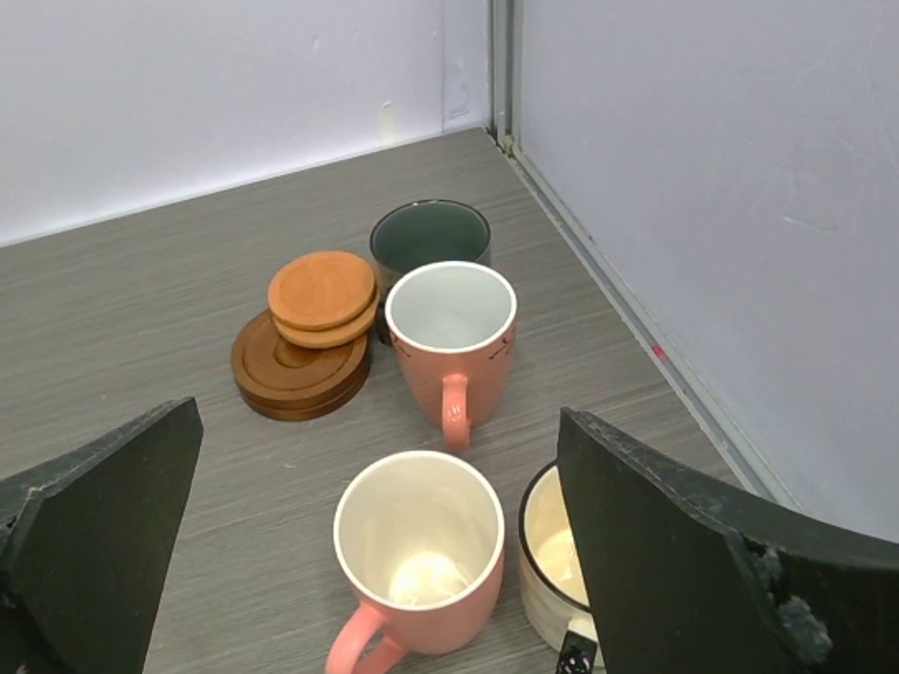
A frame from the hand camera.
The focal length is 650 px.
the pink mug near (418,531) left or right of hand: Right
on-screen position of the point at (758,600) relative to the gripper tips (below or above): Below
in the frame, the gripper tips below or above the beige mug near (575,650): Above
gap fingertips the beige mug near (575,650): 21 centimetres
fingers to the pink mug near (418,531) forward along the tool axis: 7 centimetres
